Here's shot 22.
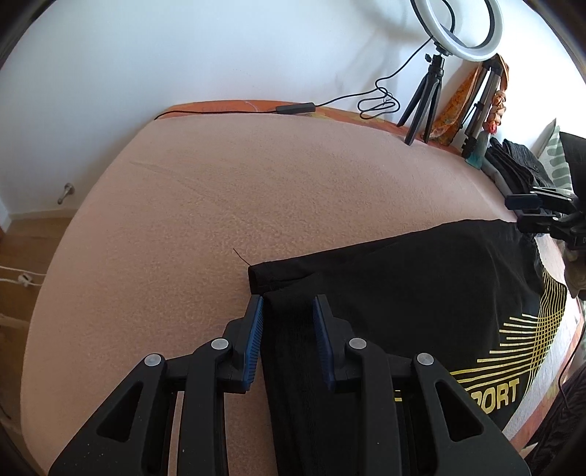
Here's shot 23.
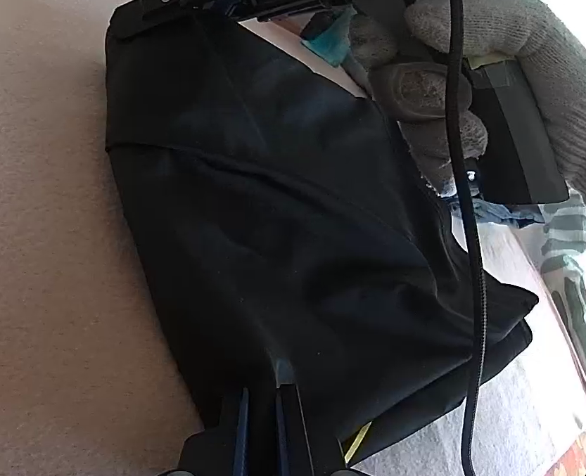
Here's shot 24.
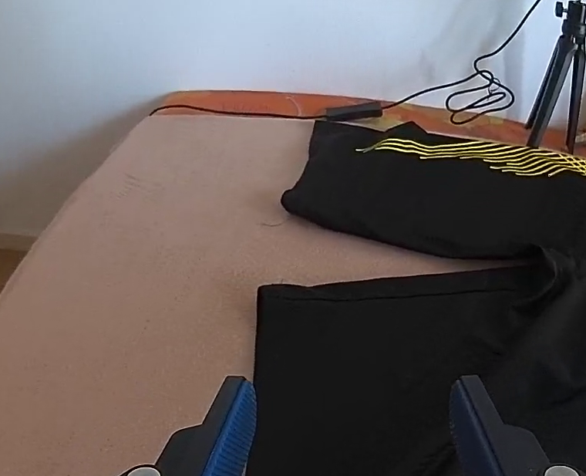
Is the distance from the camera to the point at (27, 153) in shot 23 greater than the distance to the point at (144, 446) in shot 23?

Yes.

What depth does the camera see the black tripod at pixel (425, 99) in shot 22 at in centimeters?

Approximately 28.3cm.

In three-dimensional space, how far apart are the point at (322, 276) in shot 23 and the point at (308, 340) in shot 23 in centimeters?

Approximately 2.7cm.

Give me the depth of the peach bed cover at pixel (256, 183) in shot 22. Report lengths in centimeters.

Approximately 20.2cm.

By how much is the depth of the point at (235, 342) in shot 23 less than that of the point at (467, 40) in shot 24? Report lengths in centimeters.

39.8cm.

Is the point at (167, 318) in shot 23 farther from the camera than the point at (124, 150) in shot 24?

No.

